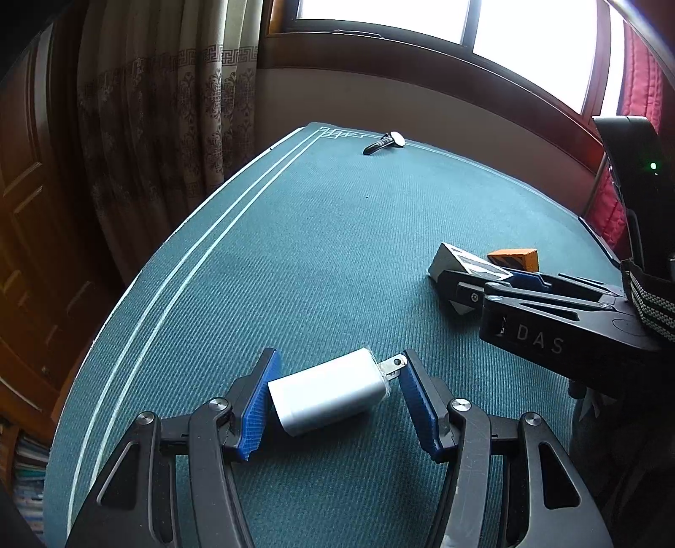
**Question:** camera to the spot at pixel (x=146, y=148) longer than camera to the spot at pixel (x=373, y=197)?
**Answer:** Yes

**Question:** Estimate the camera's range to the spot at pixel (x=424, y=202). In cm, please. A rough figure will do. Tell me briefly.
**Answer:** 26 cm.

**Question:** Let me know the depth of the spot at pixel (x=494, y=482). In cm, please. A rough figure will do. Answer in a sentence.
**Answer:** The camera is 9 cm from the spot at pixel (x=494, y=482).

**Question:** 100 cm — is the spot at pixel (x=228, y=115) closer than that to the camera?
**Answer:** Yes

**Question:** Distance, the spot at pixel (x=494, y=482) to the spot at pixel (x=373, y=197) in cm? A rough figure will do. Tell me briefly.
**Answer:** Estimated: 26 cm.

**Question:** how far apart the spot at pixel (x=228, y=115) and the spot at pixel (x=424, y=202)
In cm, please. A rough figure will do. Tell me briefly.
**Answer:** Approximately 60 cm.

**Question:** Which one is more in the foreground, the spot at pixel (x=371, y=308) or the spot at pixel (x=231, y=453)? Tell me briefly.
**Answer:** The spot at pixel (x=231, y=453), it seems.

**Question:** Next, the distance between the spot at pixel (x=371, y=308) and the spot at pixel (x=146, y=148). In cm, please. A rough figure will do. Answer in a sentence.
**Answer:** My estimate is 77 cm.

